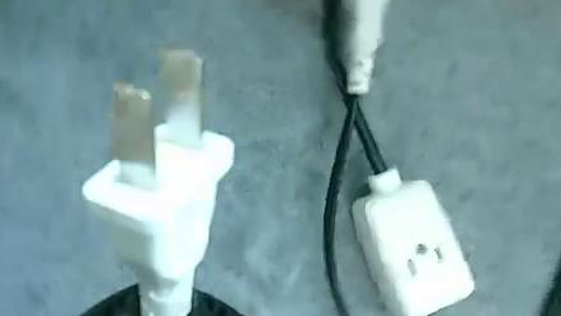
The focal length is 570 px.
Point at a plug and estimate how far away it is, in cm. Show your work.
Location: (418, 267)
Endpoints: (380, 174), (436, 310)
Apparent size = sqrt((436 - 380)^2 + (310 - 174)^2) = 147 px
Physical size ≈ 5.6 cm
Distance = focal length * physical size / apparent size = 570 * 5.6 / 147 = 21.7 cm
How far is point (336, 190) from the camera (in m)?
0.228
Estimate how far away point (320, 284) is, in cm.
22.9
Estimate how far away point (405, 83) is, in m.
0.226
